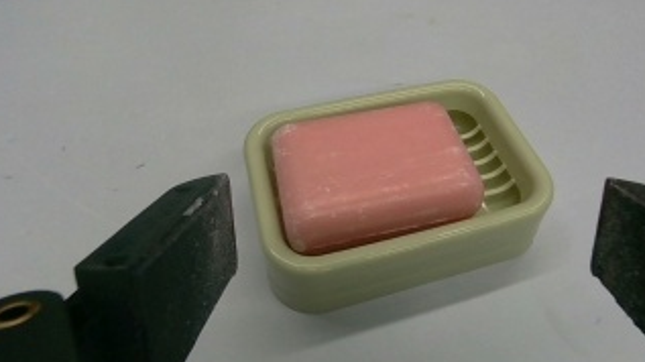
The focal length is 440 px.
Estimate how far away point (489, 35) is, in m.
0.299
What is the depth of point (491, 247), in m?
0.181
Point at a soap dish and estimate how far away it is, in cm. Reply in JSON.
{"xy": [318, 283], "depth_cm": 16.1}
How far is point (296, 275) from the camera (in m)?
0.157
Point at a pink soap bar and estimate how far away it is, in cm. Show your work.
Pixel: (377, 175)
Edge pixels: (280, 193), (470, 160)
Size in the image = √((470 - 280)² + (193 - 160)²) = 193 px
True size ≈ 7.4 cm
Depth = focal length × true size / size in the image = 440 × 7.4 / 193 = 16.9 cm
